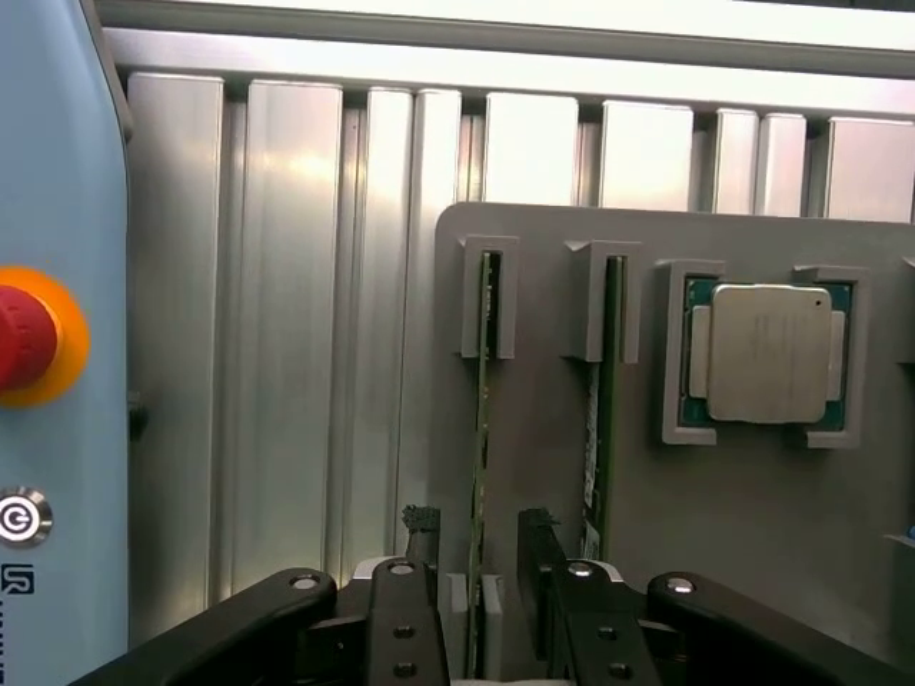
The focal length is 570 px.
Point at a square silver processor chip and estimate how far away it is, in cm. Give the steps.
Location: (769, 339)
Endpoints: (767, 424), (772, 285)
Apparent size = √((772 − 767)² + (424 − 285)²) = 139 px
Physical size ≈ 4.3 cm
Distance from the camera = focal length × physical size / apparent size = 570 × 4.3 / 139 = 17.6 cm
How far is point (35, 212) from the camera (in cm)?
14.7
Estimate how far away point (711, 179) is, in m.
0.195
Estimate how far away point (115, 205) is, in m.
0.153
